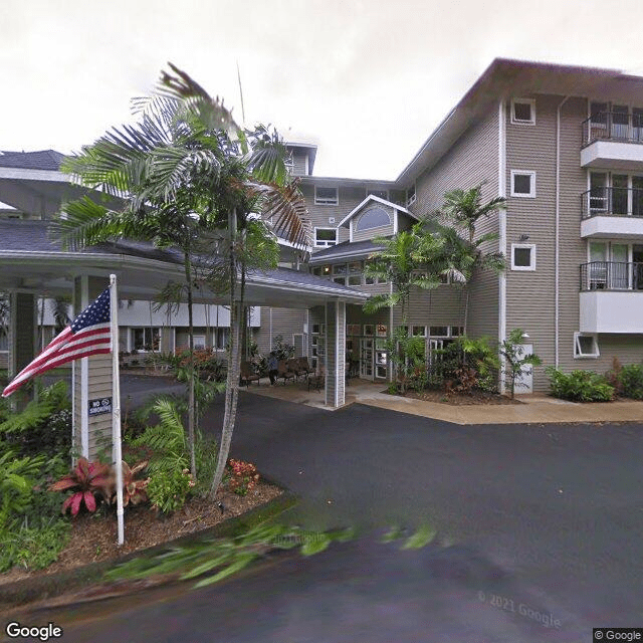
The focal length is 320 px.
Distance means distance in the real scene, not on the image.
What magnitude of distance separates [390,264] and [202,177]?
30.1 feet

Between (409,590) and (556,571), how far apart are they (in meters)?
1.49

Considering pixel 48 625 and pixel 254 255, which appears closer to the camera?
pixel 48 625

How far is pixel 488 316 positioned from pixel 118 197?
12144 millimetres

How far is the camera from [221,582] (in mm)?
2967

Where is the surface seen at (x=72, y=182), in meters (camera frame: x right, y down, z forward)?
(-3.12, -1.75, 4.06)

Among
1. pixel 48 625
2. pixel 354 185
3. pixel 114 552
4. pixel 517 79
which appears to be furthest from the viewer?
pixel 354 185

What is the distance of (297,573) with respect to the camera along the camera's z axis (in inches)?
123

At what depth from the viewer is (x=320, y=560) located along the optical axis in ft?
10.8

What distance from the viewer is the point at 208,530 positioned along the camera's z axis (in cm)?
371

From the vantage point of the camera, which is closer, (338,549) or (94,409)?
(338,549)

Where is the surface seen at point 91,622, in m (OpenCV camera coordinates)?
(-1.82, 2.38, 2.56)

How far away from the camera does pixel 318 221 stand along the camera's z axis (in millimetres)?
19766

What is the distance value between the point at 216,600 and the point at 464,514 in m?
3.08

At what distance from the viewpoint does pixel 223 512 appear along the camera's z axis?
4051mm

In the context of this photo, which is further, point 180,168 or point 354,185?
point 354,185

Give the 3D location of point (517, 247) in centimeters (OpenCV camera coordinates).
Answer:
(711, -267, 1170)

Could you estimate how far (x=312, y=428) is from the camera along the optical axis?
7809mm

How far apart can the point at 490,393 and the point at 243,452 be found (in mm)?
8893

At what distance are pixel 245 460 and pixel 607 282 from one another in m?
13.6

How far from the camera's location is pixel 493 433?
751 centimetres

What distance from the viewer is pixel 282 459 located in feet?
19.5

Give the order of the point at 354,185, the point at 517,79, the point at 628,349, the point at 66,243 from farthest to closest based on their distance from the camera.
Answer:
the point at 354,185, the point at 628,349, the point at 517,79, the point at 66,243
